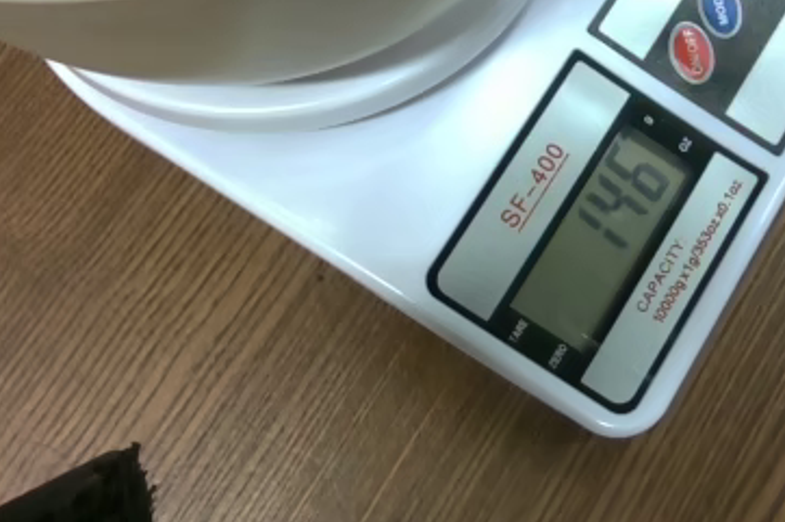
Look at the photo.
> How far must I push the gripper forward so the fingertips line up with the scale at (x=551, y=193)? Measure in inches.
3.2 inches
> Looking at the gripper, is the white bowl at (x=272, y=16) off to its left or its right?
left
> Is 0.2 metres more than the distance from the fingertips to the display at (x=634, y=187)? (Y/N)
Y
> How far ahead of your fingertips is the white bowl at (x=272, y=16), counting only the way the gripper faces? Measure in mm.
29 millimetres
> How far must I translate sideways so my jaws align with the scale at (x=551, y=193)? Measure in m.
right 0.014 metres
